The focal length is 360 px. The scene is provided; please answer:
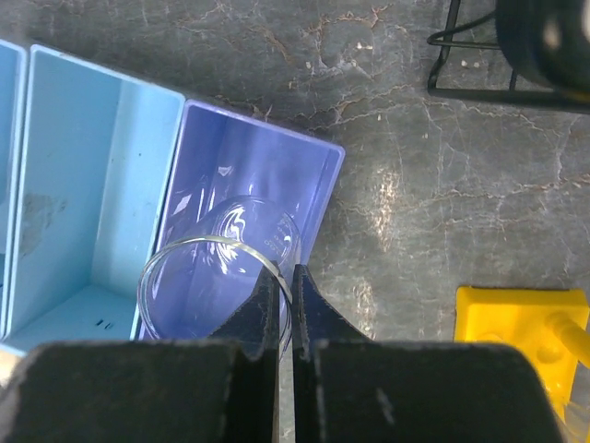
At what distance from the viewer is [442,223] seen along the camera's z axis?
23.4cm

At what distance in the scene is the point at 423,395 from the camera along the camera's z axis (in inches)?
1.24

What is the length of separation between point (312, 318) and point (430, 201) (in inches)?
6.63

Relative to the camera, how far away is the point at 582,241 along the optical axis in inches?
8.93

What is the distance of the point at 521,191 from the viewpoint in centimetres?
22.3

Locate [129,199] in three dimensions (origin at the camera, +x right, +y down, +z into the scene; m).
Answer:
(-0.113, -0.016, 0.249)

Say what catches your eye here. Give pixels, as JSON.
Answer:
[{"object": "beaker", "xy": [216, 276]}]

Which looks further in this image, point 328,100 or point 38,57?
point 328,100

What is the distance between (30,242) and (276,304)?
0.169 meters

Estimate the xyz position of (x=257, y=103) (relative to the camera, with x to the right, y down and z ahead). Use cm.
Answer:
(-2.2, -7.4, 22.6)

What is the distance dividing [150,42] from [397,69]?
0.153m

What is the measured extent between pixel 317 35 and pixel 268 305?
17.5 cm

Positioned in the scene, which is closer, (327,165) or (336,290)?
(327,165)

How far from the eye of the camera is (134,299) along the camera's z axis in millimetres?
272

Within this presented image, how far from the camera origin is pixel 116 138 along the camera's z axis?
23.8cm

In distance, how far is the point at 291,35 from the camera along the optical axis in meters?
0.213

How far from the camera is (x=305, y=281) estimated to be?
12.1 centimetres

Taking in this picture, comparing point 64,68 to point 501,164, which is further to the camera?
point 501,164
